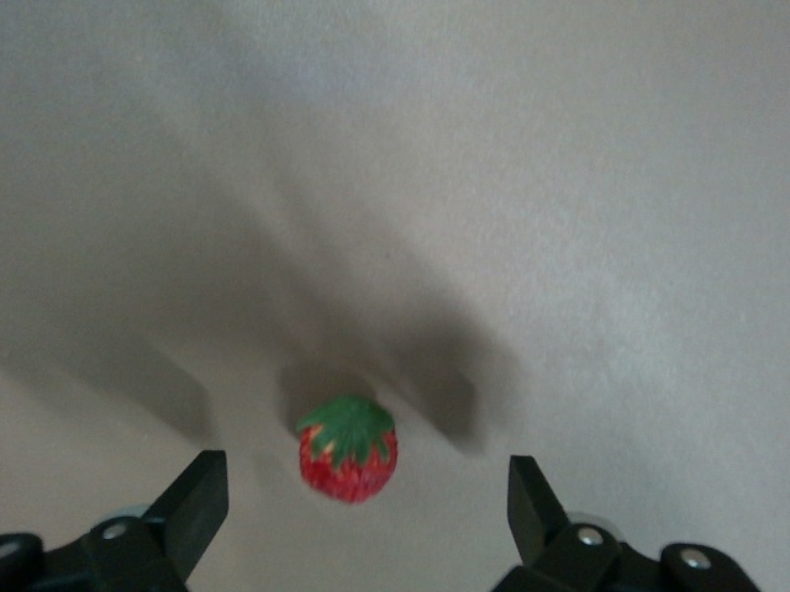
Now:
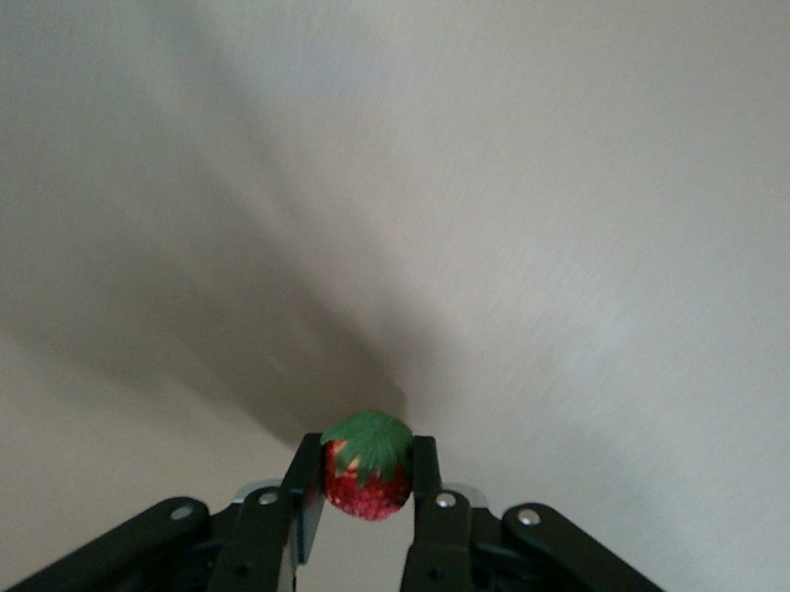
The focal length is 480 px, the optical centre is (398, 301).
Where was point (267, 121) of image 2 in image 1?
[294, 35]
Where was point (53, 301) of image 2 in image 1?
[73, 245]
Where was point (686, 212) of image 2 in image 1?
[762, 122]
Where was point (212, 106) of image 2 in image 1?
[234, 20]
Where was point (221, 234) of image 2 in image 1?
[248, 165]
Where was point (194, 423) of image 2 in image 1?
[225, 374]
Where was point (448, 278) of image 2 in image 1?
[495, 206]
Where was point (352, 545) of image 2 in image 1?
[394, 503]
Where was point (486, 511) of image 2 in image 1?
on the gripper
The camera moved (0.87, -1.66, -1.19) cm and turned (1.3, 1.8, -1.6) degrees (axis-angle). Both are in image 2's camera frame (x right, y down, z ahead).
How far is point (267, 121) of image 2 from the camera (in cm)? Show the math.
In image 1: (294, 35)
Lens distortion: small
Without the rotation = (294, 35) rotated by (-1.3, -1.8, 1.6) degrees = (287, 44)
Disparity in y = 44 - 121 = -77 px
Pixels from centre = 44 - 301 = -257 px
Depth = (focal length * move down - pixels from centre * move ahead) / disparity = (480 * (-1.66) - (-257) * (-1.19)) / (-77) = (-796.8 - 305.83) / (-77) = -1102.63 / (-77) = 14.3 cm
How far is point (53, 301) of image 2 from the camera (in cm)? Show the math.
In image 1: (73, 245)
Lens distortion: small
Without the rotation = (73, 245) rotated by (-1.3, -1.8, 1.6) degrees = (53, 245)
Disparity in y = 245 - 301 = -56 px
Pixels from centre = 245 - 301 = -56 px
Depth = (focal length * move down - pixels from centre * move ahead) / disparity = (480 * (-1.66) - (-56) * (-1.19)) / (-56) = (-796.8 - 66.64) / (-56) = -863.44 / (-56) = 15.4 cm
